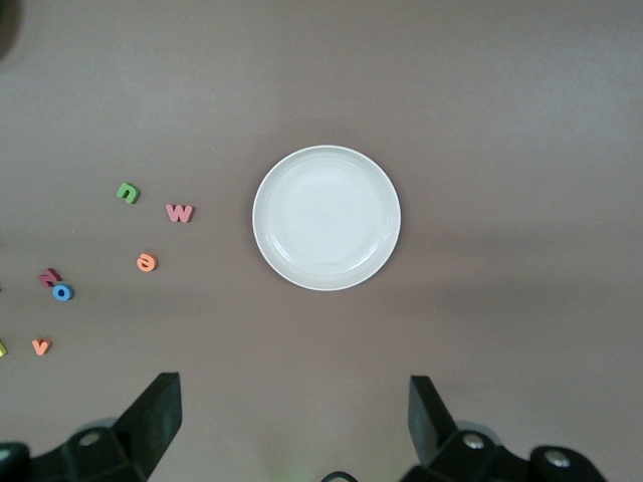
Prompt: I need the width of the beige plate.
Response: 0.199 m

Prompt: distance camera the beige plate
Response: 0.543 m

